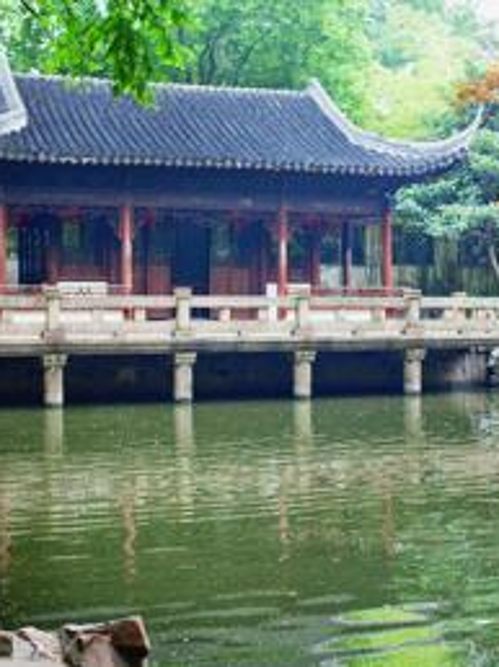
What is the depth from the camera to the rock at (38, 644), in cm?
551.6
